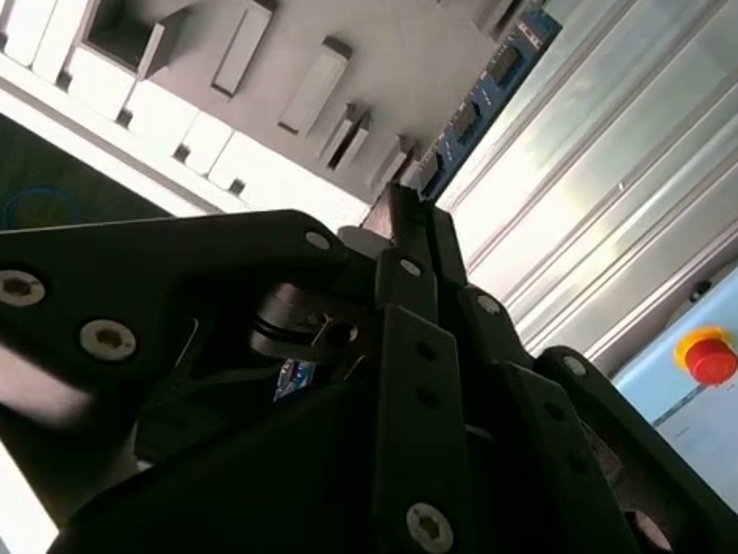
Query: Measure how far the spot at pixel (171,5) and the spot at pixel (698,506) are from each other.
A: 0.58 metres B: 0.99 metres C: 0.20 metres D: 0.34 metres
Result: D
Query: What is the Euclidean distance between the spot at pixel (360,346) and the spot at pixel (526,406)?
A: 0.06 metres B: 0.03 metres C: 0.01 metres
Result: B
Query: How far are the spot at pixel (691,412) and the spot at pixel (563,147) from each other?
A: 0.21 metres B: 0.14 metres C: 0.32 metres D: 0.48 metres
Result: A
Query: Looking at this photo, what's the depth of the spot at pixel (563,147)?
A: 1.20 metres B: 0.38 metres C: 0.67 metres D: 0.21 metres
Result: B
